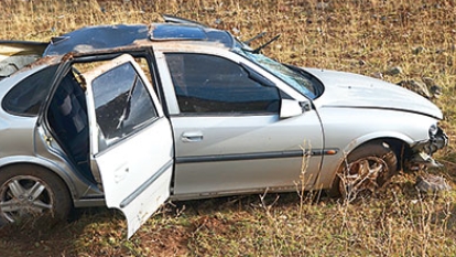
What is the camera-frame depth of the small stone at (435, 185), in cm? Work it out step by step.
Edge pixels: (415, 186), (450, 186)
Actual size across the line of sight ≈ 30.4 cm
Size in pixels = 450 - 415 = 35 px
Focal length ≈ 490 px
Distance = focal length · actual size / size in pixels = 490 · 30.4 / 35 = 425.6 cm
